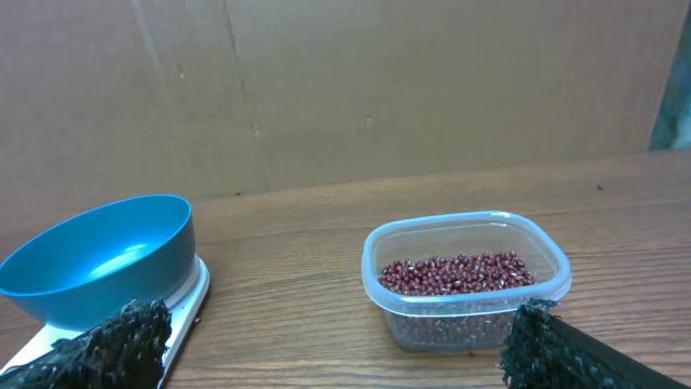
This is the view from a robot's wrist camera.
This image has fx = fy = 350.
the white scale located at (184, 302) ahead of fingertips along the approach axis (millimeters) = 207
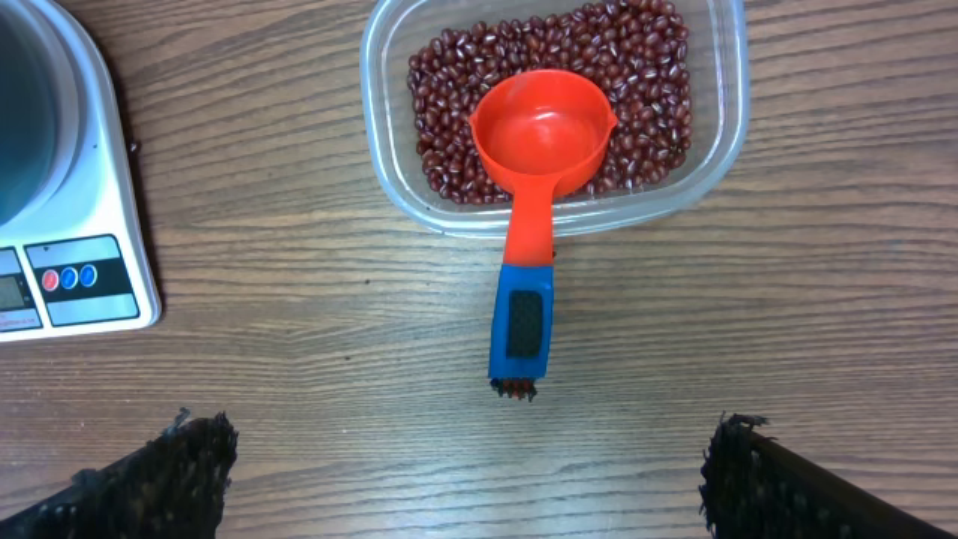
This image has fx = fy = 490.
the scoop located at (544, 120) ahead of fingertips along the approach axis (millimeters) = 184
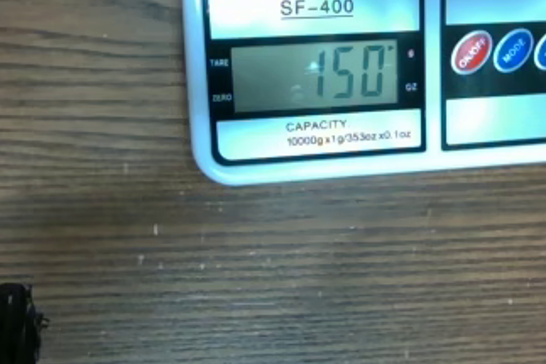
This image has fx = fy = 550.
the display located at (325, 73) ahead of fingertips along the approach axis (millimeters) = 90
